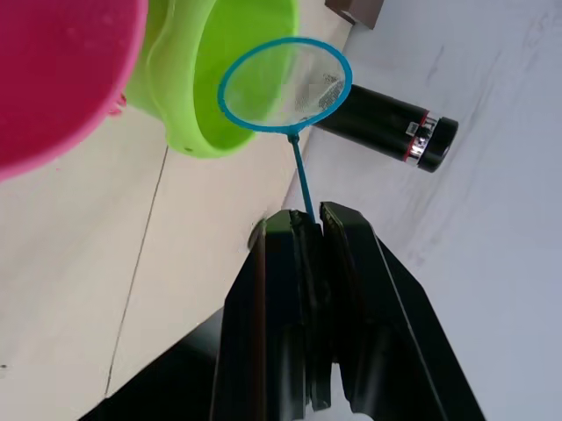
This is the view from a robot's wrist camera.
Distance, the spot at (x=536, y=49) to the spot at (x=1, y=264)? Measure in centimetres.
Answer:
About 70.9 cm.
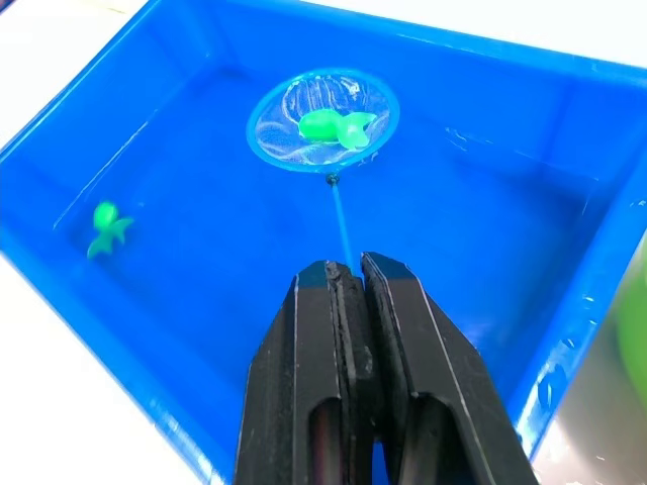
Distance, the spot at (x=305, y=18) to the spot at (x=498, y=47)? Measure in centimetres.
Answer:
About 10.3 cm.
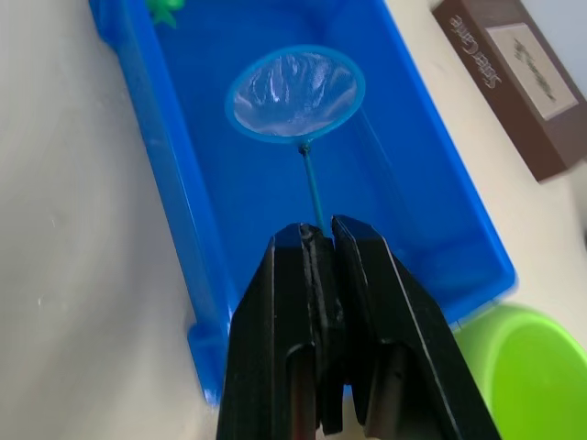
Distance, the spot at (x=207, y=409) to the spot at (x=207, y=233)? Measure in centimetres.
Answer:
About 9.7 cm.
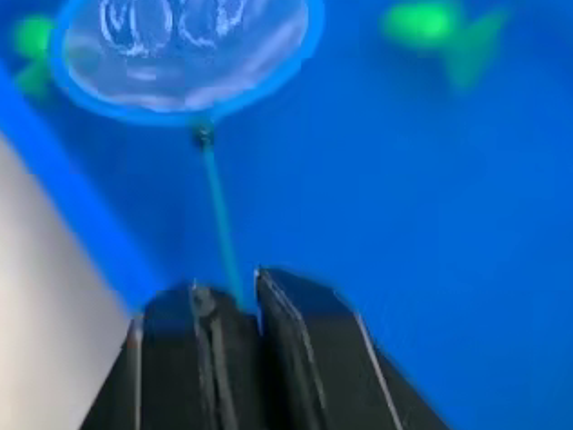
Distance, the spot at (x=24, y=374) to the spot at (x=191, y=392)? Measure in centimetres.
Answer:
About 16.6 cm.
